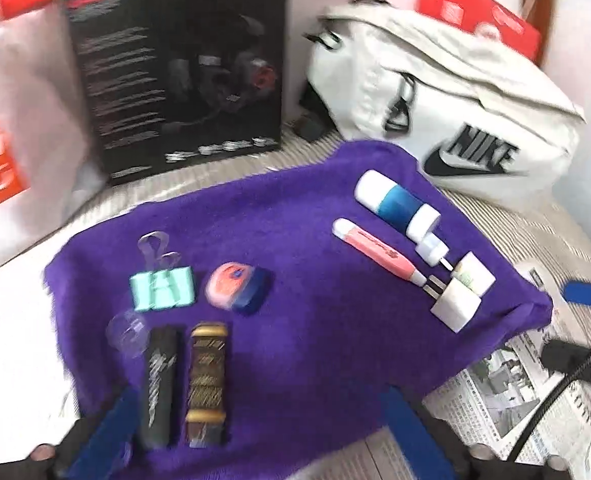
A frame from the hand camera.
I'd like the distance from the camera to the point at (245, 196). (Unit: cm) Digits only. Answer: 26.5
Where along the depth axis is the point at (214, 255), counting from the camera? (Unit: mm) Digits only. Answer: 243
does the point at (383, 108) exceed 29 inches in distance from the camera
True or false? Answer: false
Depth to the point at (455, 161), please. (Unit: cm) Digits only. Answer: 31.4
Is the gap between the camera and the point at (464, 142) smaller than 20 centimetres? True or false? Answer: false
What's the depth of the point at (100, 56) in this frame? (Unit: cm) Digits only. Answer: 21.1
